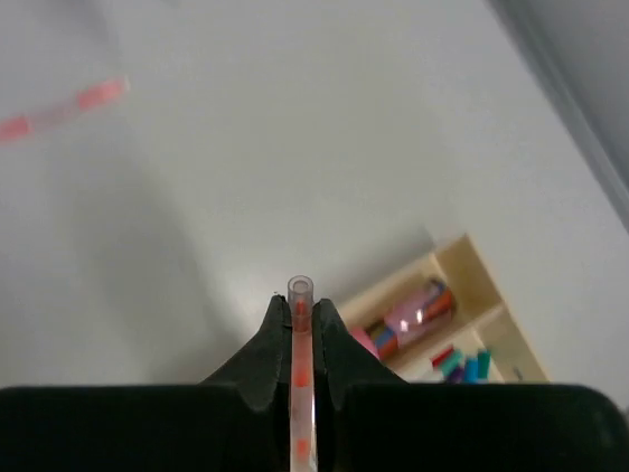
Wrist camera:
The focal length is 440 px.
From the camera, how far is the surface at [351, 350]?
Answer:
Around 3.9 inches
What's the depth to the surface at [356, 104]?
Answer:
Around 19.6 inches
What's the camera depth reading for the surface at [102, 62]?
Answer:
Around 17.9 inches
